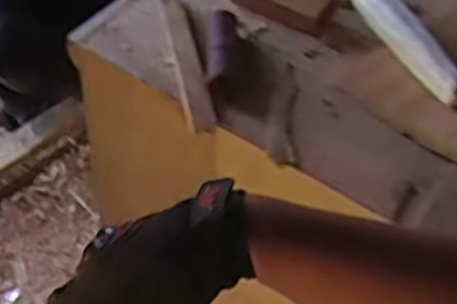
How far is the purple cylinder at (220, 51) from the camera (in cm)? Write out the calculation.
Endpoints: (222, 9), (222, 82)
True size ≈ 7.8 cm
Size in pixels = 82 - 9 = 73 px
Focal length ≈ 750 px
Distance from the camera = focal length × true size / size in pixels = 750 × 7.8 / 73 = 80.1 cm
